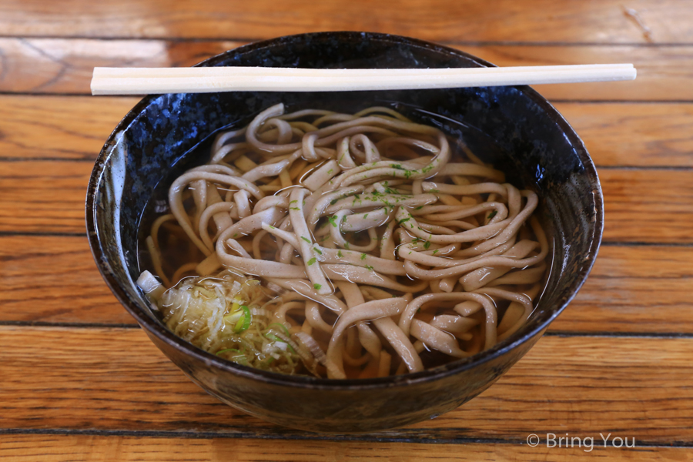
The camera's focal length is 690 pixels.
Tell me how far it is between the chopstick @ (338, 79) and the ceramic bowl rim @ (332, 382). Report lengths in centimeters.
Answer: 13.3
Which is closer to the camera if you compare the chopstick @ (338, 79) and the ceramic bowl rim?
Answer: ceramic bowl rim
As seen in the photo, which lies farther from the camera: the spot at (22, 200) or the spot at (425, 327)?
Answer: spot at (22, 200)
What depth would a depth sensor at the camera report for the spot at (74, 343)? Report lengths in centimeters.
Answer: 27.0
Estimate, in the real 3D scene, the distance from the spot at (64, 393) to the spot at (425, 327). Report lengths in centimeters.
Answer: 13.6
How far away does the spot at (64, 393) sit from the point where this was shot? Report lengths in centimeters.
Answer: 25.6
